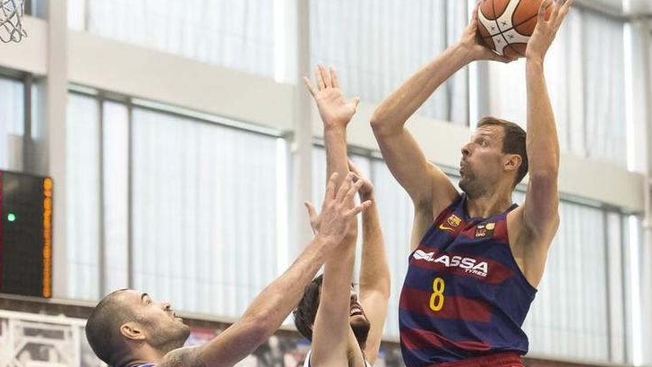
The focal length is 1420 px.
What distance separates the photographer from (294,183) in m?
16.3

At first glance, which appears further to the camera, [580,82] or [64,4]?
[580,82]

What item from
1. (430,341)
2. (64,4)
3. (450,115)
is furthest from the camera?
(450,115)

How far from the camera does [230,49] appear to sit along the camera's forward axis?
15917 mm

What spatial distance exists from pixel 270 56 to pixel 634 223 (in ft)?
24.2

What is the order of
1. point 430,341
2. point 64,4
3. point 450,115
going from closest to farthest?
1. point 430,341
2. point 64,4
3. point 450,115

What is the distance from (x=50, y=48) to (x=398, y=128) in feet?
27.2

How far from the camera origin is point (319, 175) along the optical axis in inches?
658

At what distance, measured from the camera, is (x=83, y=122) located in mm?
14334

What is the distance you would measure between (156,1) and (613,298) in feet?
29.3

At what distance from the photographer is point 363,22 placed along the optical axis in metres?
17.5

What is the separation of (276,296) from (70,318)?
25.4ft

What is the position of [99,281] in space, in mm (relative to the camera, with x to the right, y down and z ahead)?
(-2254, 978, 14213)

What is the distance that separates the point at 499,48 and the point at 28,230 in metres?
7.09

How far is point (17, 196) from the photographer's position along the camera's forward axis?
12.4 meters

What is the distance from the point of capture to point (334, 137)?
230 inches

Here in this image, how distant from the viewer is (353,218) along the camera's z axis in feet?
18.2

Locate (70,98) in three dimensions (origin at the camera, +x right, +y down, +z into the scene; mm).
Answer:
(-2551, -845, 14235)

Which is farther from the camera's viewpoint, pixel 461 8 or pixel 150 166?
pixel 461 8

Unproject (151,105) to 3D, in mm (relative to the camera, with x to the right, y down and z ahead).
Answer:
(-1839, -828, 15052)

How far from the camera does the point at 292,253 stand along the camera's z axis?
1618cm

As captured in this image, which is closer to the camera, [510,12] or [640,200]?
[510,12]

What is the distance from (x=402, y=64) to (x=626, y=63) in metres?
5.30
